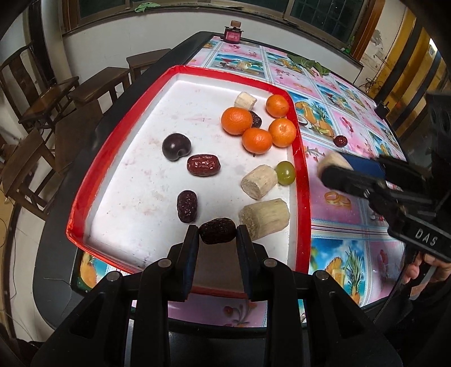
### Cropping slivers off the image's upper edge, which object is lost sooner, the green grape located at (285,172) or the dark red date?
the green grape

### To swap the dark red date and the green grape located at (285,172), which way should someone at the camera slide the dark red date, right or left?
right

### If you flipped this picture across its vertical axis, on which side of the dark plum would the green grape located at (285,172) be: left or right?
left

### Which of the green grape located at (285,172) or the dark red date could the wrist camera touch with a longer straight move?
the green grape

